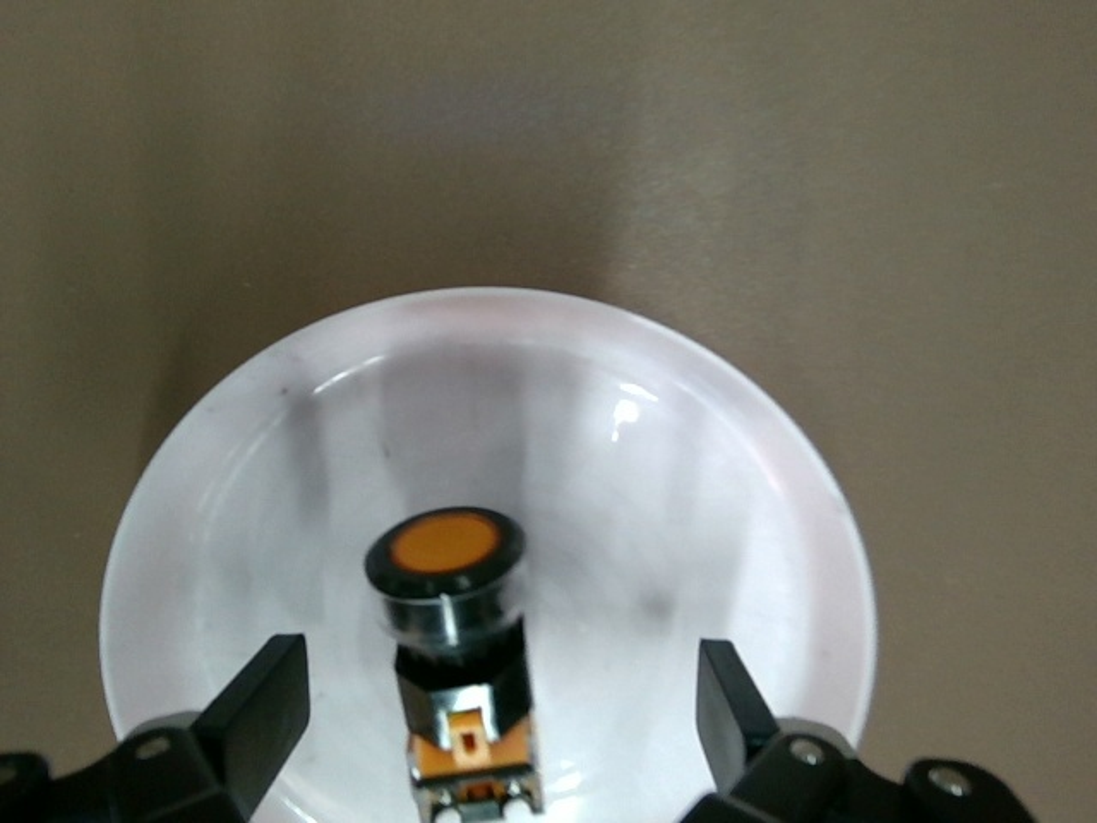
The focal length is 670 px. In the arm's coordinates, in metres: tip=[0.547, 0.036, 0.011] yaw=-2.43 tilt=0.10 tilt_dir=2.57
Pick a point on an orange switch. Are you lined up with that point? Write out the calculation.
Orange switch: at (449, 650)
Where the gripper would land: (509, 655)
Error right in the image ~ -0.011 m
Error up in the image ~ 0.016 m
Image right, in the arm's axes = (cos(yaw), sin(yaw)) = (cos(-2.43), sin(-2.43)) = (-0.757, -0.653)
Image up, in the arm's axes = (-sin(yaw), cos(yaw)) = (0.653, -0.757)
Move = error right * image right + error up * image up = -0.011 * (-0.757, -0.653) + 0.016 * (0.653, -0.757) = (0.019, -0.005) m
Goal = tip + move = (0.547, 0.036) + (0.019, -0.005) = (0.566, 0.031) m
Distance to move = sqrt(0.019**2 + (-0.005)**2) = 0.01965 m
Lined up (within 0.02 m)? 0.01965 < 0.02, so yes
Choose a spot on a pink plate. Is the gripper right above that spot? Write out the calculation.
Pink plate: at (686, 480)
Where the gripper would land: (509, 655)
Error right in the image ~ 0.045 m
Error up in the image ~ 0.042 m
Image right, in the arm's axes = (cos(yaw), sin(yaw)) = (cos(-2.43), sin(-2.43)) = (-0.757, -0.653)
Image up, in the arm's axes = (-sin(yaw), cos(yaw)) = (0.653, -0.757)
Move = error right * image right + error up * image up = 0.045 * (-0.757, -0.653) + 0.042 * (0.653, -0.757) = (-0.007, -0.061) m
Goal = tip + move = (0.547, 0.036) + (-0.007, -0.061) = (0.540, -0.025) m
Distance to move = sqrt((-0.007)**2 + (-0.061)**2) = 0.061 m
Lined up (within 0.02 m)? 0.061 >= 0.02, so no
